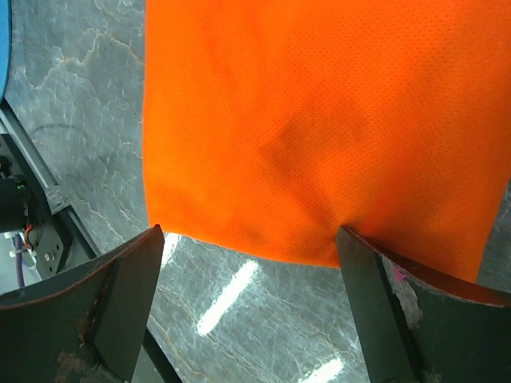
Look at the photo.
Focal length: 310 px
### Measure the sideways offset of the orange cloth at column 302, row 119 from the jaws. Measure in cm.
2.1 cm right

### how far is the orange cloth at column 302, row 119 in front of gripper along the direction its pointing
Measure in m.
About 0.021 m

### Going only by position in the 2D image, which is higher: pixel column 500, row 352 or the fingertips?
The fingertips

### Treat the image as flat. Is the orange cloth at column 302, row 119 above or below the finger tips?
Above

